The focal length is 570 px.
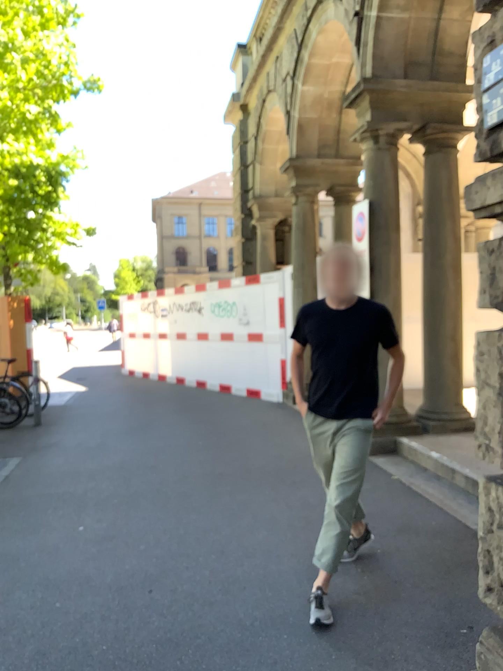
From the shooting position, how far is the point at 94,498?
4660mm

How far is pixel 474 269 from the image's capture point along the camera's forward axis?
1.95 m

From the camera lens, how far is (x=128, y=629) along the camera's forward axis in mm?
2693

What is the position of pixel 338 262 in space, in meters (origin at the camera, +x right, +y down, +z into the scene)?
(0.43, -0.36, 2.83)

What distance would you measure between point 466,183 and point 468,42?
1.50ft

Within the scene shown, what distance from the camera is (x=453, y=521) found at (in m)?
3.87

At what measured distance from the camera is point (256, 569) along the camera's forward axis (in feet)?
10.7

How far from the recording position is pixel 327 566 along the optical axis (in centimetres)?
271

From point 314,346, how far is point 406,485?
86.7 inches

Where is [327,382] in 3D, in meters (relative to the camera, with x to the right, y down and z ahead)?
(0.39, 0.25, 2.93)

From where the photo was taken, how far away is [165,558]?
345cm

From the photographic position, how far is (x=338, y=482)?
2.83 metres

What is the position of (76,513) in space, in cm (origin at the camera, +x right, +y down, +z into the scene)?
(-134, 137, 430)

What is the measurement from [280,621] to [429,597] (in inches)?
30.9

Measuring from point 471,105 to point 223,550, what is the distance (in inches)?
112

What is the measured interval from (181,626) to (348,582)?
918 mm

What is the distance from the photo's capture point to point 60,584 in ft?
10.4
